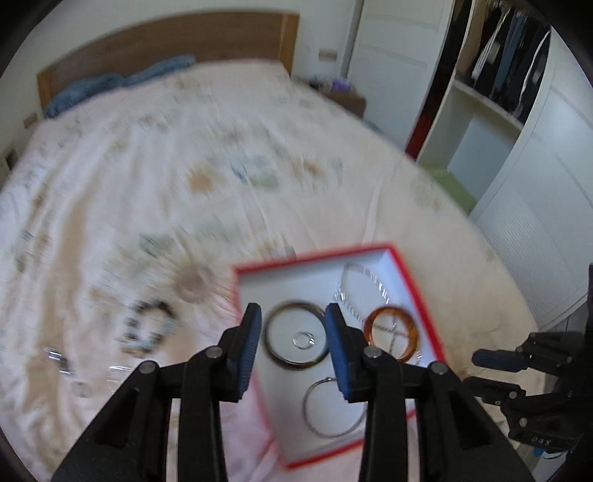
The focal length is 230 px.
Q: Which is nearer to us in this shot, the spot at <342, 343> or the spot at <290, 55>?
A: The spot at <342, 343>.
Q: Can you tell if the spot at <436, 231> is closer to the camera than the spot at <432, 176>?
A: Yep.
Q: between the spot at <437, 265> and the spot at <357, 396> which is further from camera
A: The spot at <437, 265>.
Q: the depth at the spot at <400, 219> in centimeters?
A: About 35.1cm.
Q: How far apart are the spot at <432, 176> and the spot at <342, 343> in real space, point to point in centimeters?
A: About 163.3cm.
